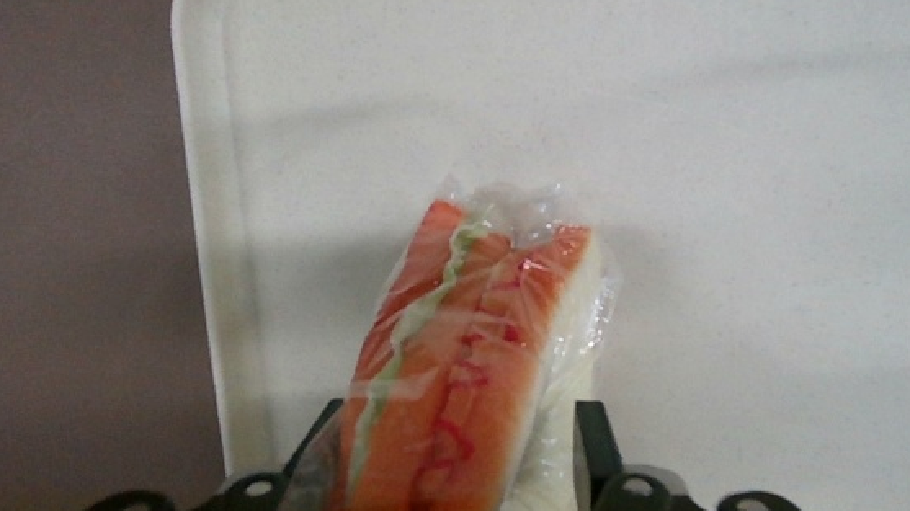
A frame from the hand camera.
1. What do the fingertips have to move, sideways, up/down and forward/back, to reach the tray located at (775, 71), in inches? Round it.
right by 4, up by 4, forward by 2
2. How far back from the lens is the sandwich located at (472, 364), in inches? Round it. Number only.
5
3. In the wrist camera image, does the gripper need to move up or down to point straight at the sandwich located at (472, 364)?
up
